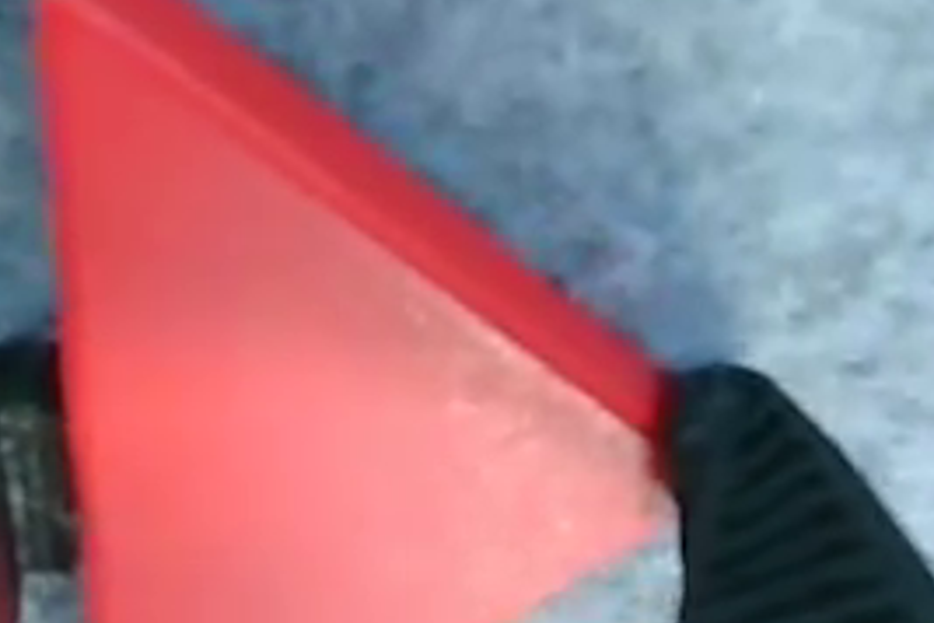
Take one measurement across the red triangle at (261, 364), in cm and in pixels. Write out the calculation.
True size: about 3.8 cm
Endpoints: (64, 383), (610, 332)
Size in pixels = sqrt((610 - 64)^2 + (383 - 332)^2) = 548 px
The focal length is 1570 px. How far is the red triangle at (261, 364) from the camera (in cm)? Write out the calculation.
Depth = focal length * true size / size in pixels = 1570 * 3.8 / 548 = 10.9 cm
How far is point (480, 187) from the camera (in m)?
0.109
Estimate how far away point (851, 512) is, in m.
0.099
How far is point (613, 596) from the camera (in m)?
0.136
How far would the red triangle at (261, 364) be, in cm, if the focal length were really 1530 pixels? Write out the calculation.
Depth = focal length * true size / size in pixels = 1530 * 3.8 / 548 = 10.6 cm
